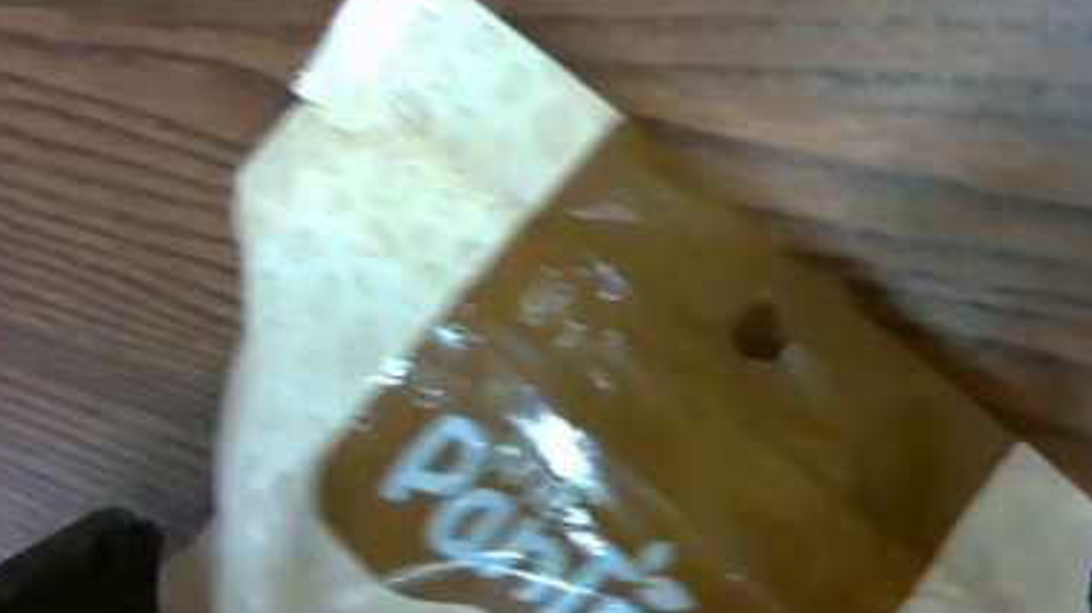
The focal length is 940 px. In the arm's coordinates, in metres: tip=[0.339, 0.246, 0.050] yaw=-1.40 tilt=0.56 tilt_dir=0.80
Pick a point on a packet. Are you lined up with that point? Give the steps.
Packet: pixel (628, 510)
Going straight down, the gripper lands at: (709, 502)
Offset right in the image ≈ -0.011 m
Offset up in the image ≈ -0.002 m
Image right, in the arm's axes = (cos(yaw), sin(yaw)) = (cos(-1.40), sin(-1.40)) = (0.170, -0.985)
Image up, in the arm's axes = (-sin(yaw), cos(yaw)) = (0.985, 0.170)
Move = offset right × image right + offset up × image up = -0.011 × (0.170, -0.985) + (-0.002) × (0.985, 0.170) = (-0.004, 0.010) m
Goal = tip + move = (0.339, 0.246) + (-0.004, 0.010) = (0.335, 0.256) m
Distance to move = √((-0.004)² + 0.010²) = 0.011 m
Lined up (within 0.02 m)? 0.011 < 0.02, so yes
